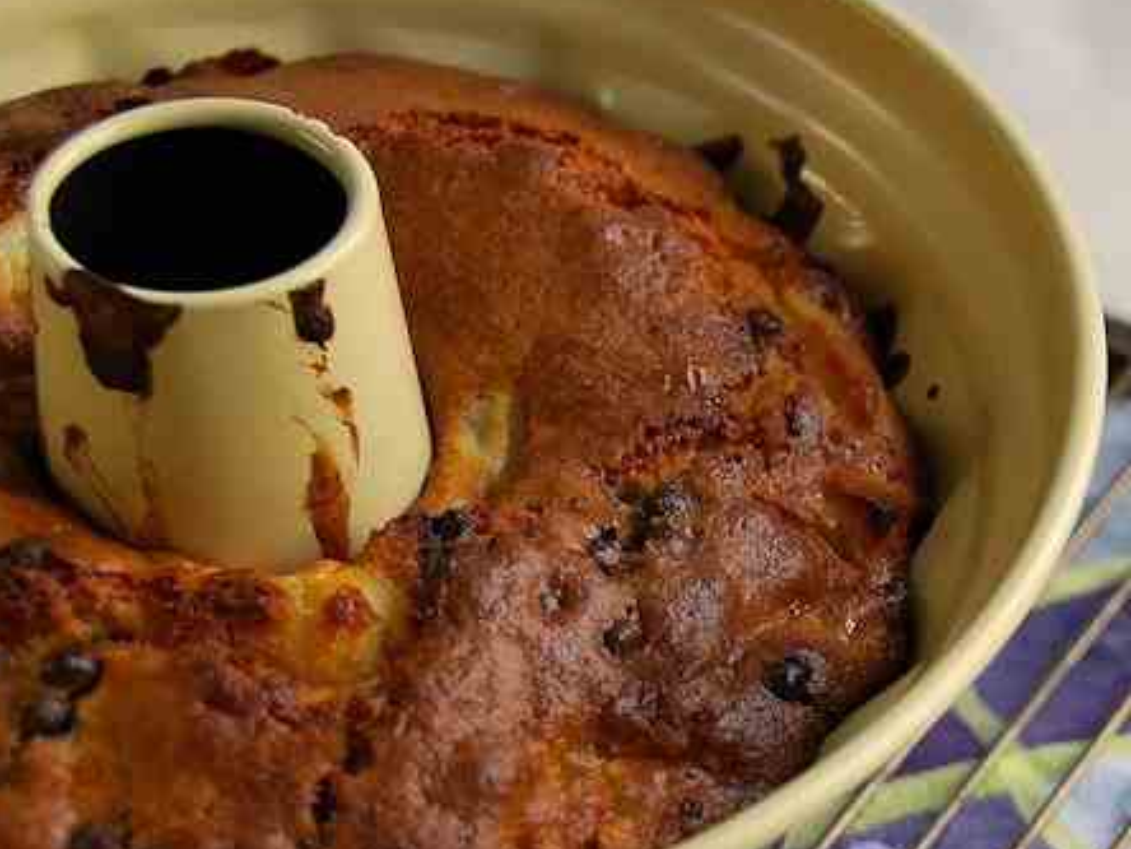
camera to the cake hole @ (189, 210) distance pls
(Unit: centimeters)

About 44.9 cm.

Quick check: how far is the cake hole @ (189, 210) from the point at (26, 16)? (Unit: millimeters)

About 109 mm.

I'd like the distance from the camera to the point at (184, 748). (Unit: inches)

About 16.5 in.

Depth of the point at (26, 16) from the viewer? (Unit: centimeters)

About 54.0 cm.

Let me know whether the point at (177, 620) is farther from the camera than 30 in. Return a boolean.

False

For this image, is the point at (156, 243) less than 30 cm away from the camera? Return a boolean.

False

